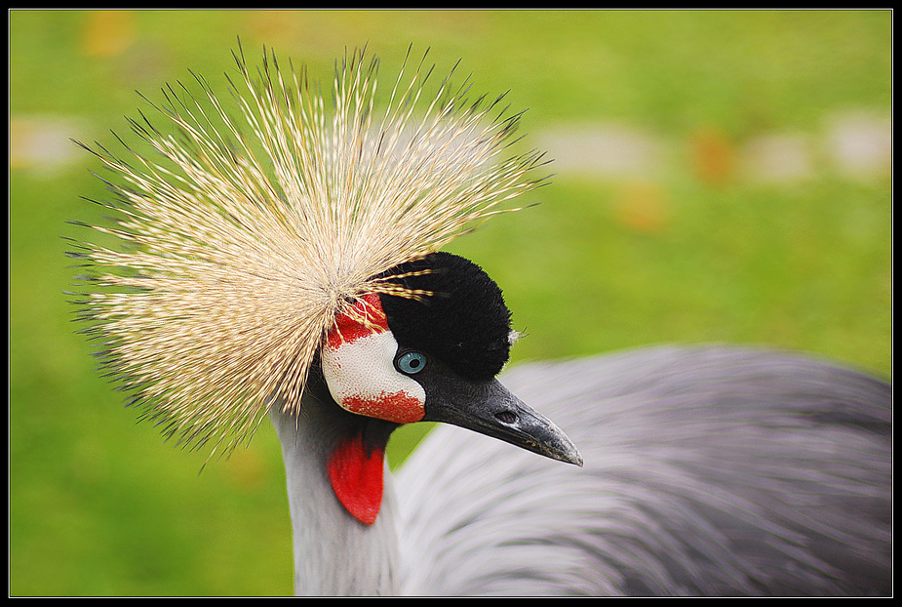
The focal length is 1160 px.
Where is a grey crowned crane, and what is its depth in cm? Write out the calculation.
Position in the image: (428, 339)
Edges: (95, 151), (890, 590)
Apparent size = √((890 − 95)² + (590 − 151)²) = 908 px
Actual size ≈ 37.0 cm
Depth = focal length × actual size / apparent size = 1160 × 37.0 / 908 = 47.3 cm
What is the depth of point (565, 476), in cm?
57.5
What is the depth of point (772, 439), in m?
0.577
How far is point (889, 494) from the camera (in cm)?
56.0
